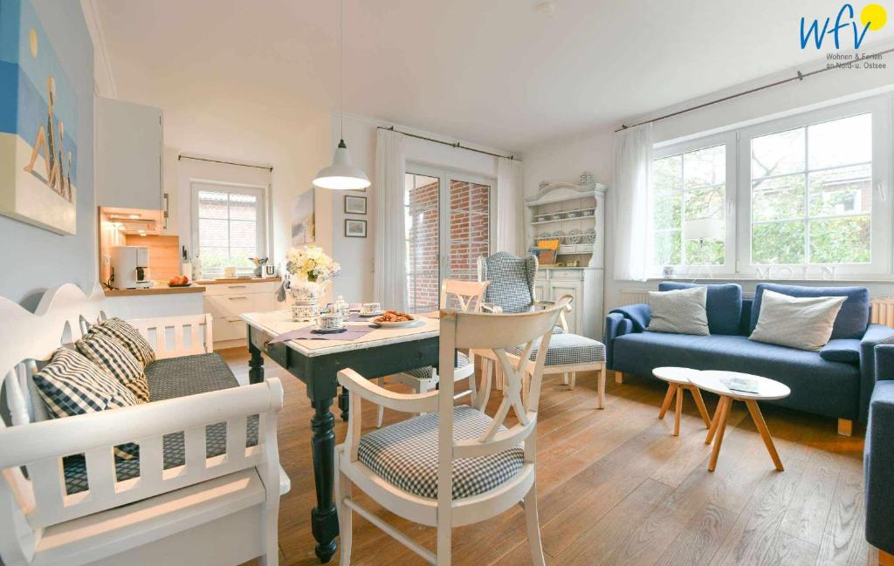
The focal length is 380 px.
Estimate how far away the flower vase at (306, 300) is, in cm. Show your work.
Endpoints: (305, 279), (305, 321)
Actual size ≈ 22.3 cm
Size in the image = 321 − 279 = 42 px
Distance from the camera = focal length × actual size ÷ size in the image = 380 × 22.3 ÷ 42 = 201.8 cm
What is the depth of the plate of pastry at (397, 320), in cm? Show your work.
Endpoints: (372, 321), (416, 321)
Actual size ≈ 21.5 cm
Size in the image = 416 − 372 = 44 px
Distance from the camera = focal length × actual size ÷ size in the image = 380 × 21.5 ÷ 44 = 185.7 cm
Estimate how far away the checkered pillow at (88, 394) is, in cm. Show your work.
Endpoints: (33, 373), (138, 448)
Actual size ≈ 31.4 cm
Size in the image = √((138 − 33)² + (448 − 373)²) = 129 px
Distance from the camera = focal length × actual size ÷ size in the image = 380 × 31.4 ÷ 129 = 92.5 cm
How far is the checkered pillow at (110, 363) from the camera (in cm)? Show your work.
Endpoints: (76, 341), (149, 401)
Actual size ≈ 35.4 cm
Size in the image = √((149 − 76)² + (401 − 341)²) = 94 px
Distance from the camera = focal length × actual size ÷ size in the image = 380 × 35.4 ÷ 94 = 143.1 cm
